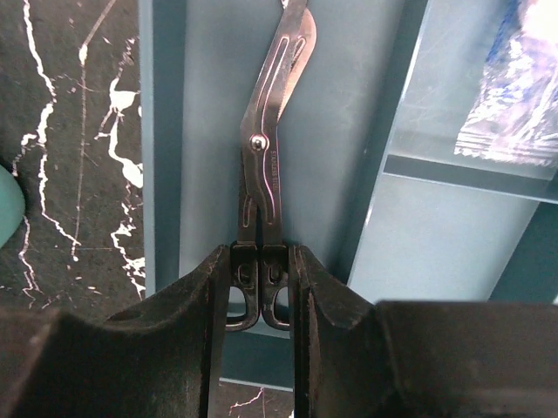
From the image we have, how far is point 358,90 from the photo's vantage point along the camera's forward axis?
123 mm

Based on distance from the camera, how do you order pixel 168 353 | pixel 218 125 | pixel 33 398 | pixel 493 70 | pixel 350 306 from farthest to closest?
1. pixel 218 125
2. pixel 493 70
3. pixel 350 306
4. pixel 168 353
5. pixel 33 398

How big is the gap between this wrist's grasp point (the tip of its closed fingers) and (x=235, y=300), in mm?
29

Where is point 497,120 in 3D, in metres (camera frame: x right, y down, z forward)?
(0.076, -0.032, 0.118)

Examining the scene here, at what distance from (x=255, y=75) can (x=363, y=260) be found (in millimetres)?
90

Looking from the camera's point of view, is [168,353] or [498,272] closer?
[168,353]

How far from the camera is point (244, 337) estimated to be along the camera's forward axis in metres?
0.17

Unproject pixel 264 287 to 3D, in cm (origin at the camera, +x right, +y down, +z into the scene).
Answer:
(-0.6, 3.3, 14.9)

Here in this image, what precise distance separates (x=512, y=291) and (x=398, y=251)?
0.05 metres

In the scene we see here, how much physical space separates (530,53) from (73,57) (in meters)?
0.15

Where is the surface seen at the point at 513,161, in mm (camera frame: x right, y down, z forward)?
(88, -19, 128)

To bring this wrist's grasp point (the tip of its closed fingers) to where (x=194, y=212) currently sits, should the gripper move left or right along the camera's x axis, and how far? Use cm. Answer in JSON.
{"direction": "left", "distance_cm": 2.9}

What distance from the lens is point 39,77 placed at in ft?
0.42

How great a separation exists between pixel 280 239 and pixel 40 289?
0.13 metres

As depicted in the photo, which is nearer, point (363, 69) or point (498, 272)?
point (363, 69)

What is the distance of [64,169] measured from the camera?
0.476 ft

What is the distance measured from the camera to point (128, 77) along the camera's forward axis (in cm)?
12.7

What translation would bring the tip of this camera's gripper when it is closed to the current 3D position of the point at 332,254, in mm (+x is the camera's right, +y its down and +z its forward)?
(32, 2, 4)

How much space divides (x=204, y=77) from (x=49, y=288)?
136mm

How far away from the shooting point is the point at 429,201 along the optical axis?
0.459 ft

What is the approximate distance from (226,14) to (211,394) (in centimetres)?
11.7

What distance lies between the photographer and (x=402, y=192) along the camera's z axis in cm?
13.9

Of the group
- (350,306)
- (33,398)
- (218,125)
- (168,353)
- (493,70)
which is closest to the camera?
(33,398)

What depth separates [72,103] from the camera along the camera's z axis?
0.13 meters

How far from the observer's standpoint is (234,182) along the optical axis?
0.14 meters

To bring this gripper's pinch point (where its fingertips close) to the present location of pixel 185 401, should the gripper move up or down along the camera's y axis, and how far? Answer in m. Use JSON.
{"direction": "down", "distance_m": 0.021}

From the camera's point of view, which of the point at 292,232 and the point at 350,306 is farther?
the point at 292,232
